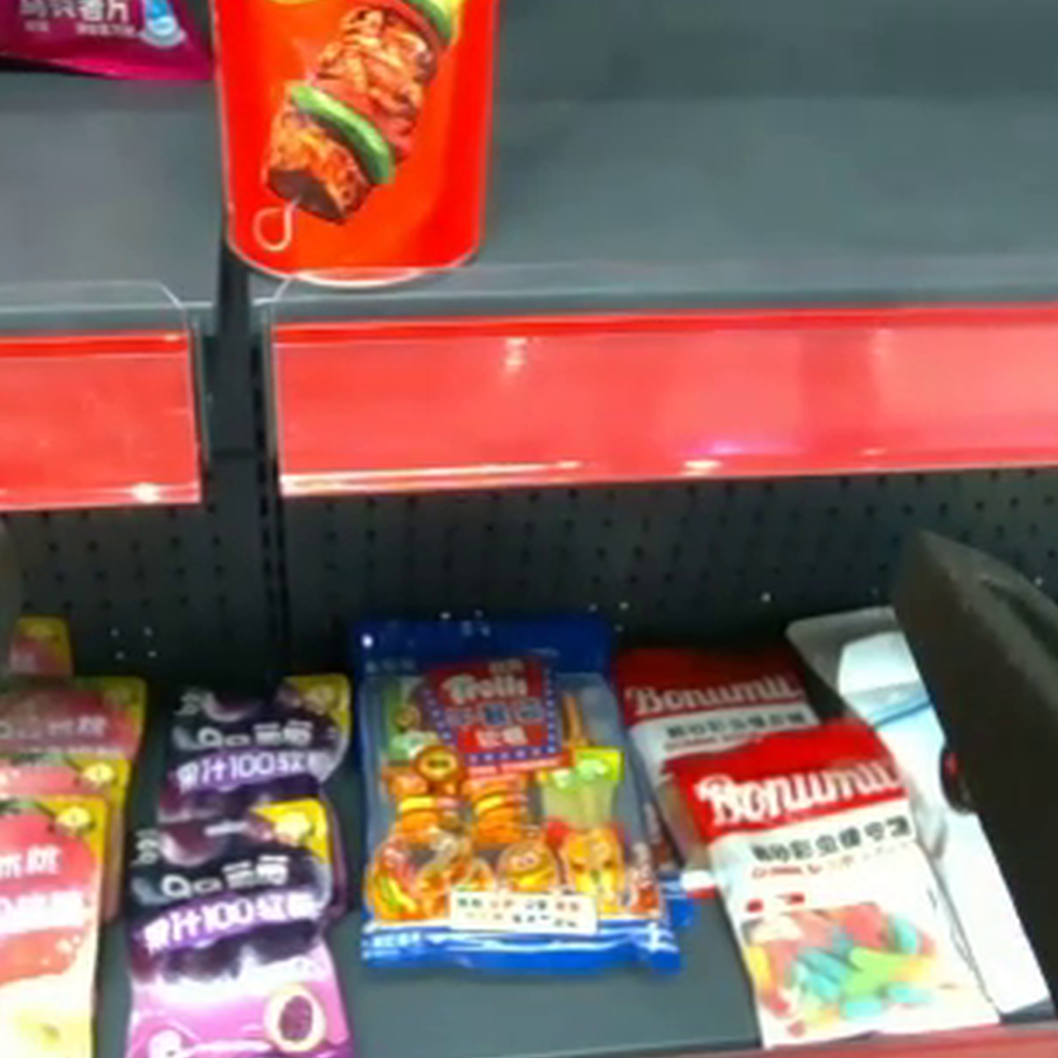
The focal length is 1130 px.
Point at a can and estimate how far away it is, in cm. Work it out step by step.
Position in the image: (355, 50)
Endpoints: (223, 130), (487, 130)
Apparent span = 487 - 223 = 264 px
Actual span ≈ 6.0 cm
Distance from the camera = focal length * actual span / apparent span = 1130 * 6.0 / 264 = 25.7 cm
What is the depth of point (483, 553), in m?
0.70
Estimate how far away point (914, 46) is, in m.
0.43
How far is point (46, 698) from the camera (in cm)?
69.5
